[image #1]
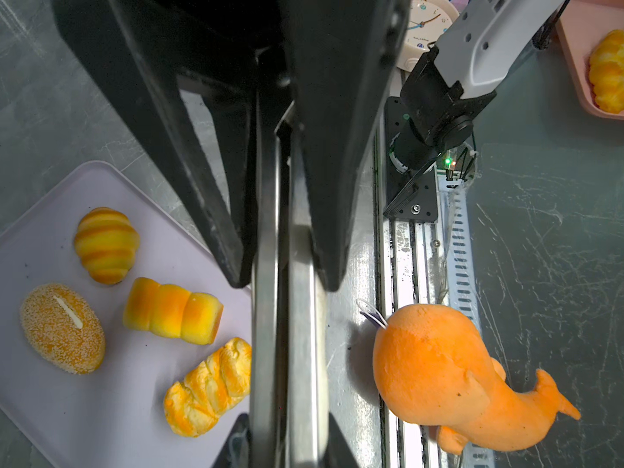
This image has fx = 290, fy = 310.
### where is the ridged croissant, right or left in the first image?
left

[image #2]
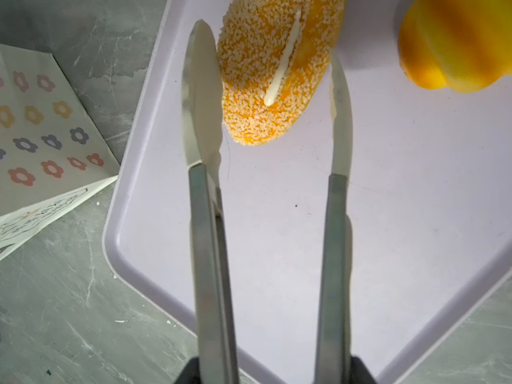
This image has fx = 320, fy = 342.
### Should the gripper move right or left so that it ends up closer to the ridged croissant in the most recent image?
right

